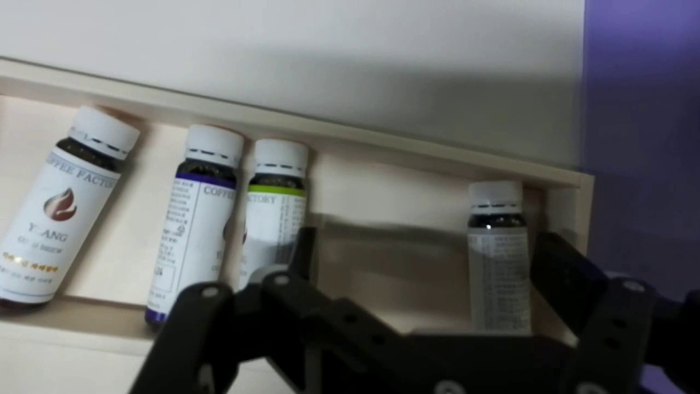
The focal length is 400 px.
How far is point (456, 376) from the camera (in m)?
0.074
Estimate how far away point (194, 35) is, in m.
0.176
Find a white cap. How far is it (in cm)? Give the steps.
Position in the image: (100, 132)
Endpoints: (95, 149), (111, 117)
Size in the image = √((111 - 95)² + (149 - 117)²) = 36 px
True size ≈ 1.4 cm
Distance = focal length · true size / size in the image = 400 · 1.4 / 36 = 15.6 cm
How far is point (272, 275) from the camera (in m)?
0.116
